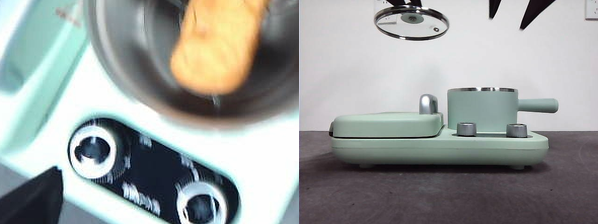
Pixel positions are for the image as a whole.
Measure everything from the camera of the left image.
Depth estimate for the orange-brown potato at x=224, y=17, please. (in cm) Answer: 24.4
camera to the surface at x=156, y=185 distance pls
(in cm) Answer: 33.4
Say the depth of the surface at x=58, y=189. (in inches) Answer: 4.9
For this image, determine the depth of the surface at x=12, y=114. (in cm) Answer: 32.3
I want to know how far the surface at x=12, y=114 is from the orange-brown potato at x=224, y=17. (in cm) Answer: 16.3
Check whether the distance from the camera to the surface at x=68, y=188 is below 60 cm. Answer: Yes
